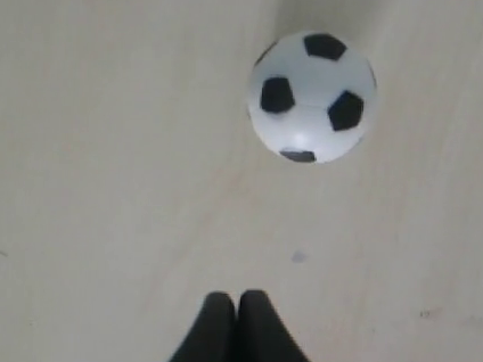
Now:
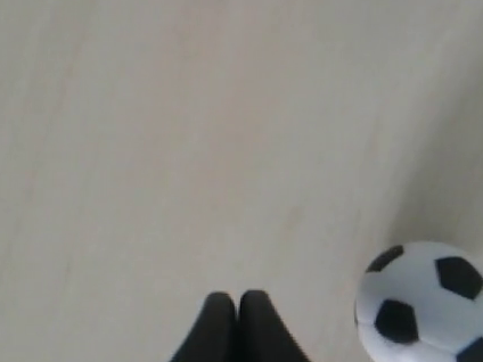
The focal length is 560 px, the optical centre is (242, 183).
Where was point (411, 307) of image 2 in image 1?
[286, 79]
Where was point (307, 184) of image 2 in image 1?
[188, 9]
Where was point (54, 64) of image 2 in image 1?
out of view
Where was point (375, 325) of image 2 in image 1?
[261, 106]
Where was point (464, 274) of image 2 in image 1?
[328, 43]
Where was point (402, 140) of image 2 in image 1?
out of view
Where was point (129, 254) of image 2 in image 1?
[33, 103]
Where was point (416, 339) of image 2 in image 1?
[293, 104]
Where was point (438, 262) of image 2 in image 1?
[305, 38]
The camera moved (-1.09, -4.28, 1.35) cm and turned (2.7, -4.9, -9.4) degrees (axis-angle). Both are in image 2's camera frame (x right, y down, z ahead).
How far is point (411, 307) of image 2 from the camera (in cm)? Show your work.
Match in image 1: (286, 79)
Lens distortion: small
Without the rotation = (286, 79) rotated by (-2.7, 4.9, 9.4) degrees = (348, 117)
Disparity in y = 117 - 307 = -190 px
Pixels from centre = 117 - 183 = -66 px
Depth = (focal length * move down - pixels from centre * move ahead) / disparity = (560 * (-4.28) - (-66) * 1.35) / (-190) = (-2396.8 - (-89.1)) / (-190) = -2307.7 / (-190) = 12.1 cm
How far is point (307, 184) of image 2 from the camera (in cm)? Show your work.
Match in image 1: (188, 9)
Lens distortion: small
Without the rotation = (188, 9) rotated by (-2.7, 4.9, 9.4) degrees = (263, 35)
Disparity in y = 35 - 184 = -149 px
Pixels from centre = 35 - 183 = -148 px
Depth = (focal length * move down - pixels from centre * move ahead) / disparity = (560 * (-4.28) - (-148) * 1.35) / (-149) = (-2396.8 - (-199.8)) / (-149) = -2197 / (-149) = 14.7 cm
